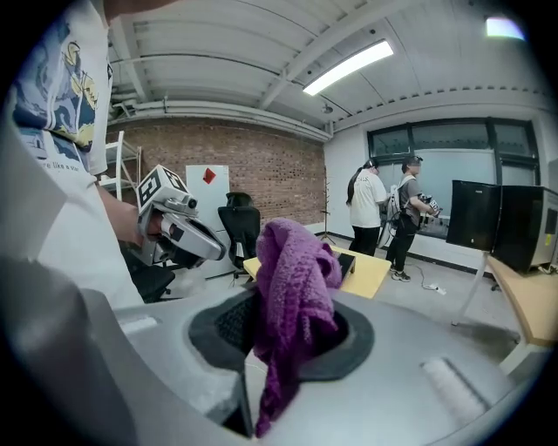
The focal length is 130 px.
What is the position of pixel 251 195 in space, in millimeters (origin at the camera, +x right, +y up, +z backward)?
(-557, 447, -2265)

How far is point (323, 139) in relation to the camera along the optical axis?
2.792m

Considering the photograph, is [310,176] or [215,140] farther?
[310,176]

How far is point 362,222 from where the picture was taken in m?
1.325

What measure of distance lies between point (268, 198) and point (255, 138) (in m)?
1.139

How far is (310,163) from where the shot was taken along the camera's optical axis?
9.521ft

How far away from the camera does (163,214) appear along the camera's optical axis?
155mm

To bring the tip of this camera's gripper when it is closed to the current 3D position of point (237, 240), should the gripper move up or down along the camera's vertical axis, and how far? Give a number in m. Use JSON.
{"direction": "down", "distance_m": 0.140}

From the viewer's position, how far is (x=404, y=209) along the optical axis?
120.5 centimetres

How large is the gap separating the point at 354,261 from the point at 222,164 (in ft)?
7.172

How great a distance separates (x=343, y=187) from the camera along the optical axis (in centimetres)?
284.0

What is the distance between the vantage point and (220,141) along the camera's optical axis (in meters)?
1.828

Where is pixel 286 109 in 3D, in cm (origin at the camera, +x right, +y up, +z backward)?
(6.1, 218.5, -213.5)

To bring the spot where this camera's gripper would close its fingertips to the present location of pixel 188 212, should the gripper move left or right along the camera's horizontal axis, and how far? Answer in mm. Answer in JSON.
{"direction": "left", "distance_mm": 166}

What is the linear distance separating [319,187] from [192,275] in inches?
122.82

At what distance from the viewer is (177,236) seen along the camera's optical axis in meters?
0.151

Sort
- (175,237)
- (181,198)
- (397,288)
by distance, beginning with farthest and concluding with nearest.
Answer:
(397,288), (181,198), (175,237)

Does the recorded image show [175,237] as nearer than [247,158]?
Yes

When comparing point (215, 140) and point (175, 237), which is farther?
point (215, 140)

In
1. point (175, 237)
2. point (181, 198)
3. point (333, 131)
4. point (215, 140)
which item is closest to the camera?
point (175, 237)

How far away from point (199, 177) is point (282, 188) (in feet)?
5.207

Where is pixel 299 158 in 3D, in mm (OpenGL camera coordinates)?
(353, 1372, -2714)

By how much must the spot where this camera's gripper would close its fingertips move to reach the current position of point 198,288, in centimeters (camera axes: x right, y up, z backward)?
(-101.5, -76.5, -122.5)

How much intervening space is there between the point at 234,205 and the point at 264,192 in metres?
1.330

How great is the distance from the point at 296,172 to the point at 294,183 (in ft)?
0.861

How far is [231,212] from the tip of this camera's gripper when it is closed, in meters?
1.136

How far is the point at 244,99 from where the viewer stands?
5.682 ft
